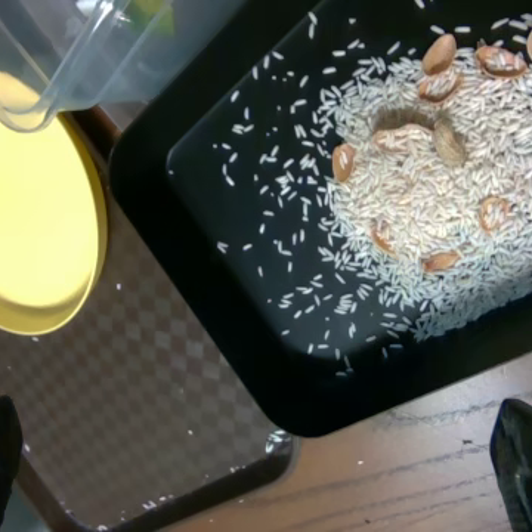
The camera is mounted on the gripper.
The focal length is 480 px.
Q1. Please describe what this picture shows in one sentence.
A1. The picture shows, from above, a black tray holding scattered white grains and several brown nuts, beside a brown checkered tray, a yellow round dish and a clear plastic container on a wooden surface.

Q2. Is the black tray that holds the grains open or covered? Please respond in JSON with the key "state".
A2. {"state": "open"}

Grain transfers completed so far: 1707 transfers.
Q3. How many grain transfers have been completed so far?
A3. A total of 1707 transfers have been completed so far.

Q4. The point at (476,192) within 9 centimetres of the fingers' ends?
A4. Nope.

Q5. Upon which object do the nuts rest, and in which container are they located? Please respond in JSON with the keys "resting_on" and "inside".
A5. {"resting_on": "white rice grains", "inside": "black tray"}

